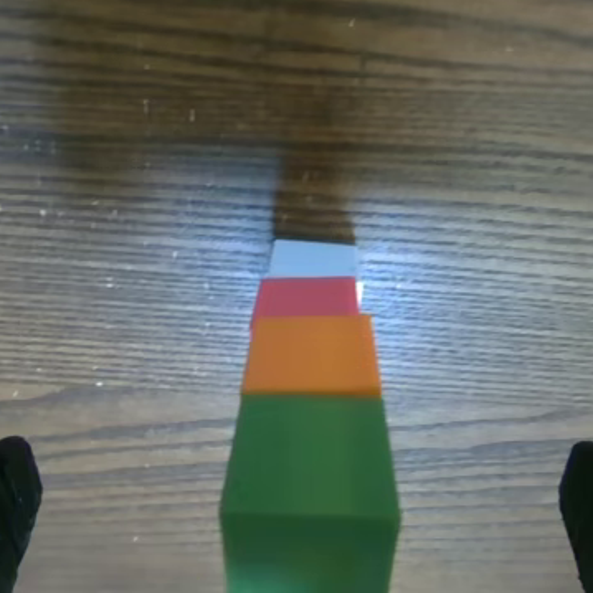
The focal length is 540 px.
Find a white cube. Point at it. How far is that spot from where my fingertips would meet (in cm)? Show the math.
Where the fingertips would meet: at (301, 467), depth ≈ 9.9 cm
White cube: at (314, 260), depth ≈ 15.9 cm
Forward = object depth − fingertip depth = 15.9 − 9.9 = 6.0 cm
Right of the fingertips ≈ 0.4 cm
Down from the fingertips ≈ -4.3 cm
Distance = √(forward² + right² + down²) = √(6.0² + 0.4² + (-4.3)²) = 7.4 cm
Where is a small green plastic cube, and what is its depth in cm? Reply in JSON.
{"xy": [311, 469], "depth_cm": 8.4}
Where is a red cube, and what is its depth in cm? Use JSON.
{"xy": [309, 296], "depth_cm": 12.6}
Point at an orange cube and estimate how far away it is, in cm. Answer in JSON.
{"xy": [311, 355], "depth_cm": 10.6}
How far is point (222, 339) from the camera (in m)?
0.185
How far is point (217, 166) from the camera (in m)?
0.157
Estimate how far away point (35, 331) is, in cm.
18.5
